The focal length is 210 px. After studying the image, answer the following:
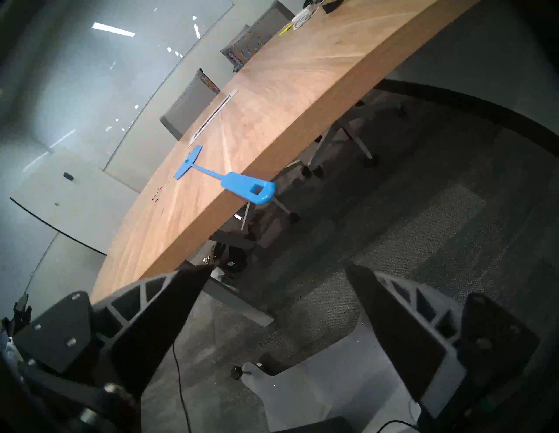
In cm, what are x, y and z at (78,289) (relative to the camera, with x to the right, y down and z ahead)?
(-196.4, 77.7, 172.8)

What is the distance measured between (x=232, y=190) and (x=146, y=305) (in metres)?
0.157

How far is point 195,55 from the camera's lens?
7.699 ft

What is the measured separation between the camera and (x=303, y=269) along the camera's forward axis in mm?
1065

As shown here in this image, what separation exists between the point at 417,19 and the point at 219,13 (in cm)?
302.1

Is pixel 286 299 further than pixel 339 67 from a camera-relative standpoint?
Yes

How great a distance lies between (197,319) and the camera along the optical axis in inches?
59.33

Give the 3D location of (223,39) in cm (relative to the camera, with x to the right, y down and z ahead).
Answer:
(-65.6, -209.3, 232.0)

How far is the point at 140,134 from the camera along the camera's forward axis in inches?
106.14

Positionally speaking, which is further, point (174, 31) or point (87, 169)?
point (87, 169)

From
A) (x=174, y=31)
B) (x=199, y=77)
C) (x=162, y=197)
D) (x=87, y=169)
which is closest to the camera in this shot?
(x=162, y=197)

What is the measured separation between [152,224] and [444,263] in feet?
2.887

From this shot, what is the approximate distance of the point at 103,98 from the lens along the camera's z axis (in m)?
2.303

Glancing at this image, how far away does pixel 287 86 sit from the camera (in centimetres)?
30.4

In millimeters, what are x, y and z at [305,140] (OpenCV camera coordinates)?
(32, -80, 237)

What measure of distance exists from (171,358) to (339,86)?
2031 mm

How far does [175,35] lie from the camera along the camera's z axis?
216.1cm

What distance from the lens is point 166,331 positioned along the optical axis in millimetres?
76

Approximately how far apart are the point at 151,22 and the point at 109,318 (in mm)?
3294

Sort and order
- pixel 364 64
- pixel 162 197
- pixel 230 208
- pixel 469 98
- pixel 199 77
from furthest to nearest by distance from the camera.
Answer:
pixel 199 77 > pixel 469 98 > pixel 162 197 > pixel 230 208 > pixel 364 64

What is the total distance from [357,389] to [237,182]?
72.3 cm

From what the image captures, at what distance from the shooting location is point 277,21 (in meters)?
1.074

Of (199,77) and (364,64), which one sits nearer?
(364,64)
